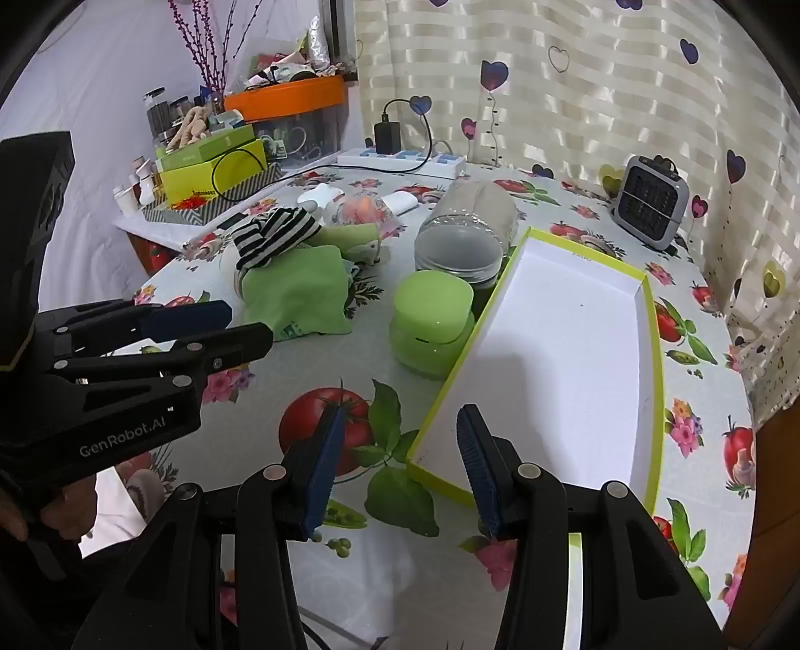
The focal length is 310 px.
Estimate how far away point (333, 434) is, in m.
0.098
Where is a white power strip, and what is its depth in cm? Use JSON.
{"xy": [443, 165], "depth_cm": 48.2}
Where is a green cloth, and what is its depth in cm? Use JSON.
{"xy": [298, 294], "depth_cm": 22.9}
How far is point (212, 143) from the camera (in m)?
0.430
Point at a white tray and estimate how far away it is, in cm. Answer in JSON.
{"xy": [559, 364], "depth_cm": 21.7}
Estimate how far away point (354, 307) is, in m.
0.272
